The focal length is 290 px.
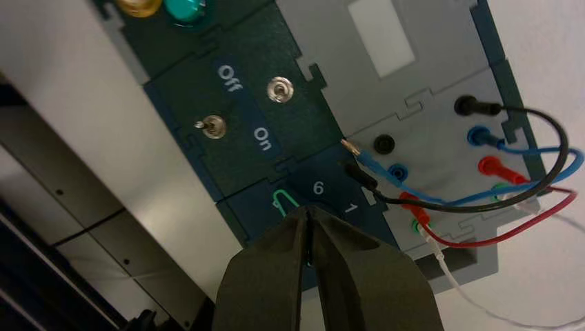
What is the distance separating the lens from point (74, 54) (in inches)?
11.52

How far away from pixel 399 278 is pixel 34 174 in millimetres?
539

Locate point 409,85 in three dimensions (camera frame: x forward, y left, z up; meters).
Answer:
(0.189, -0.077, 0.051)

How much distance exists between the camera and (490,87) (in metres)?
0.184

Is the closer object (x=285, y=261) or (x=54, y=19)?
(x=285, y=261)

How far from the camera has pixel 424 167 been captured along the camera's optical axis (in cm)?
20.2

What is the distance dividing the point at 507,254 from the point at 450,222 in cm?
16.0

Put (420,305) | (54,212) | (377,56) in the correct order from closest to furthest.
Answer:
(420,305) < (377,56) < (54,212)

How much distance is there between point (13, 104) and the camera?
464 mm

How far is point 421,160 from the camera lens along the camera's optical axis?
0.660 ft

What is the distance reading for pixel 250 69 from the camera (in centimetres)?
19.6

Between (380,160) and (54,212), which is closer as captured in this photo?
(380,160)

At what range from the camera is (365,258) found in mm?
82

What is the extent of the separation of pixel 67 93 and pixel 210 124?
0.209 m

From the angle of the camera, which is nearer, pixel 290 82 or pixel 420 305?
pixel 420 305

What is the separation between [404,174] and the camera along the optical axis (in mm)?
203

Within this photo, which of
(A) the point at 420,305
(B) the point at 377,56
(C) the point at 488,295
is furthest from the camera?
(C) the point at 488,295

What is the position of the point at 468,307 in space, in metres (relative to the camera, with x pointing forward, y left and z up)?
(0.332, -0.203, -0.165)

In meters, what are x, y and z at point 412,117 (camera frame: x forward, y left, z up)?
(0.194, -0.081, 0.031)

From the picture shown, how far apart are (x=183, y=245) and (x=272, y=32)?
0.863 feet

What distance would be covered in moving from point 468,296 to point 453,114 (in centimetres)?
24.6

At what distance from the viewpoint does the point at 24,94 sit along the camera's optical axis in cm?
31.1

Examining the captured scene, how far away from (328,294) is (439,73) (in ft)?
0.503
